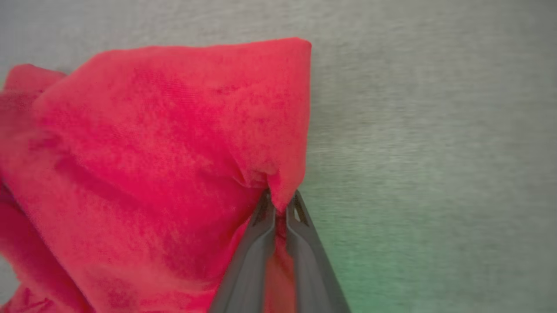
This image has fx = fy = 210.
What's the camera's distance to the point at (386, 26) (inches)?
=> Roughly 5.2in from the viewpoint.
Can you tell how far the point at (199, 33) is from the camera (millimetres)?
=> 146mm.
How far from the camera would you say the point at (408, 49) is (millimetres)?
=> It's about 127mm away.
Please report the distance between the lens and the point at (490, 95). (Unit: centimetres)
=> Maybe 11.8cm.
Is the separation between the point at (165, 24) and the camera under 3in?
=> no
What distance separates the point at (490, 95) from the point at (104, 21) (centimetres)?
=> Roughly 27.7cm.
